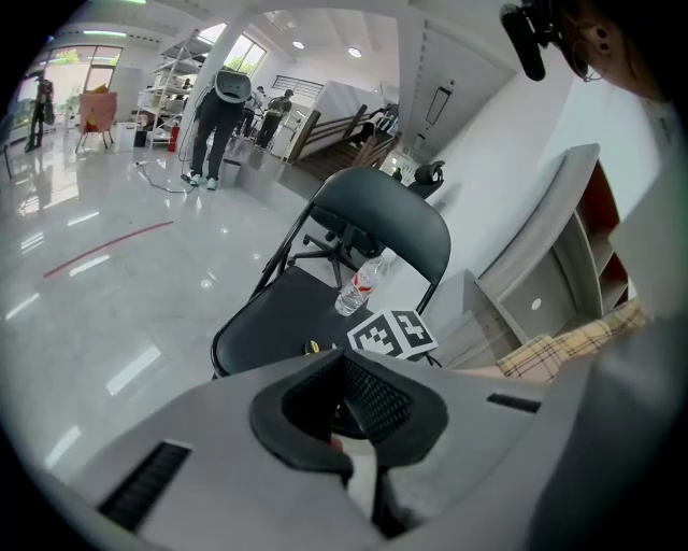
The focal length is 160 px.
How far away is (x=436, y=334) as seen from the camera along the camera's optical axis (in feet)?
1.595

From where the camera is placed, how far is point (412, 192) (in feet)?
1.437

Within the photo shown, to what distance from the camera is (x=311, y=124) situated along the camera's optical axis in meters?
2.694

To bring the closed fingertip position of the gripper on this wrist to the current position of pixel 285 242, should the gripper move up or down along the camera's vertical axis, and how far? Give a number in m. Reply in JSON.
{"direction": "up", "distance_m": 0.131}

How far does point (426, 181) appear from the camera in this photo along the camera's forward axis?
918 millimetres

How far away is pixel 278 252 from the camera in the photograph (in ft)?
1.340

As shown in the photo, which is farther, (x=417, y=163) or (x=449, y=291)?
(x=417, y=163)

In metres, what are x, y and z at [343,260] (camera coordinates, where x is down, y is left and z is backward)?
(-0.090, -0.004, -1.314)

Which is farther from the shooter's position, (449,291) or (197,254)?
(197,254)

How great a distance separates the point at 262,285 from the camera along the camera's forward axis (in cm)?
40.7

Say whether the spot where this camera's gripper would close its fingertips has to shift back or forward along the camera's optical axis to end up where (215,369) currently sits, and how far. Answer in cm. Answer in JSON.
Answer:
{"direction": "forward", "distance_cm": 9.4}

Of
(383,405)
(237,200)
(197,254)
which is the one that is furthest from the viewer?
(237,200)

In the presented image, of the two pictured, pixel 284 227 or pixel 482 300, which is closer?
pixel 482 300

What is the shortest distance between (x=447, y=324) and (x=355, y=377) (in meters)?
0.522

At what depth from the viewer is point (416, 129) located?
9.657 feet

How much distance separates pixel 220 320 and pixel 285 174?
9.041ft

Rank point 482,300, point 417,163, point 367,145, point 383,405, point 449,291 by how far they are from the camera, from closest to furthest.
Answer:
point 383,405
point 482,300
point 449,291
point 367,145
point 417,163

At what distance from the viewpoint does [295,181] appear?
8.292 ft

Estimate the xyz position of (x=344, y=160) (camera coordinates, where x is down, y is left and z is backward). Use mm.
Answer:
(-2667, -38, -3444)

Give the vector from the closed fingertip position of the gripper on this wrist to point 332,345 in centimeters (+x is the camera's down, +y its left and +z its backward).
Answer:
(12.2, 3.2, -25.3)

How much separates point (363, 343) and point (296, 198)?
1722 mm

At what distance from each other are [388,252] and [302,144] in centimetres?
391.4

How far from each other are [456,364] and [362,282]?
355mm

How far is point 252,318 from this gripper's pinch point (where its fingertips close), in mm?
286

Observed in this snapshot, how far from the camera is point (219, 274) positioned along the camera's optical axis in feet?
2.627

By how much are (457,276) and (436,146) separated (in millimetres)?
4341

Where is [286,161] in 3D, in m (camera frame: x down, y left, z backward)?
(-2.483, 1.272, -3.137)
